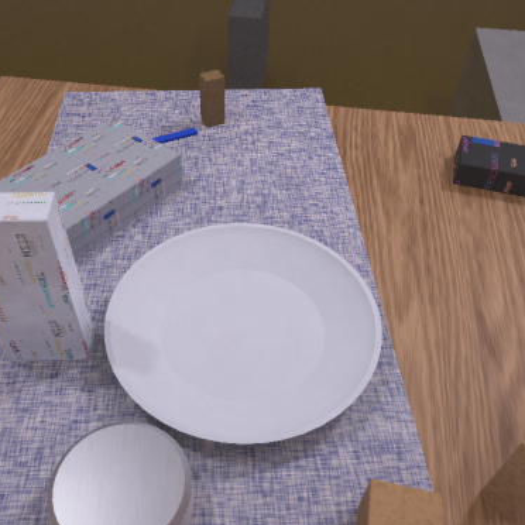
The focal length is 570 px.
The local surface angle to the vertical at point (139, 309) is 66 degrees.
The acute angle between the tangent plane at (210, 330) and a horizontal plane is 0 degrees.
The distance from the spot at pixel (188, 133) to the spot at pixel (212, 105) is 4.0cm.
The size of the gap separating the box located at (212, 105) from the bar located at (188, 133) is 1.4cm.
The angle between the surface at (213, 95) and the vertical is 0 degrees.
